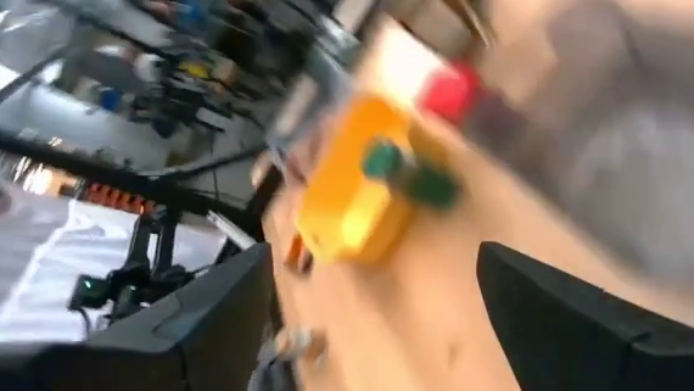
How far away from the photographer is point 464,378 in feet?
1.17

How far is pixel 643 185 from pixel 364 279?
32.0 cm

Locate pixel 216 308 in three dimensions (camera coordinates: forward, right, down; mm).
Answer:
(68, -23, 20)

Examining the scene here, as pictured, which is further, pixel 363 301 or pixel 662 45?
pixel 363 301

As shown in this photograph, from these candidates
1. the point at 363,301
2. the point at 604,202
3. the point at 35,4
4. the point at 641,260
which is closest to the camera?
the point at 641,260

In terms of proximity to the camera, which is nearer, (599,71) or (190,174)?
(599,71)

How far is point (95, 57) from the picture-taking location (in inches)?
106.87

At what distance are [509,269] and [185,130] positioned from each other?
9.665 ft

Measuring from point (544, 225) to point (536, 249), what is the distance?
0.070ft

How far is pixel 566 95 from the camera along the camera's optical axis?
36.2cm

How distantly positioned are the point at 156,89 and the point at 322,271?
253.4cm

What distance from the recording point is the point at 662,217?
272 mm

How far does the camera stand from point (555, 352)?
0.08m

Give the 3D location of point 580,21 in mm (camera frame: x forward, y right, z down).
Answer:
(374, 223, -166)

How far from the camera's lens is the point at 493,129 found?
1.070ft

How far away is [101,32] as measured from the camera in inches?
107.98

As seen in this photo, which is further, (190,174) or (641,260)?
(190,174)

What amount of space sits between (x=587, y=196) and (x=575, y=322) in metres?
0.29

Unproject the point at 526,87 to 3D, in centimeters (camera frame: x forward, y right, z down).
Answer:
(40.1, 18.3, -11.1)

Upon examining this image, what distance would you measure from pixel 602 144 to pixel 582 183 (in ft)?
0.12

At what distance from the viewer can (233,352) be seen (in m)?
0.08

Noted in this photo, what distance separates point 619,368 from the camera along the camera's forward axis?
0.06m

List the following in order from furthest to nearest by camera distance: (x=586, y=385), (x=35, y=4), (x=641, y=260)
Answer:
1. (x=35, y=4)
2. (x=641, y=260)
3. (x=586, y=385)
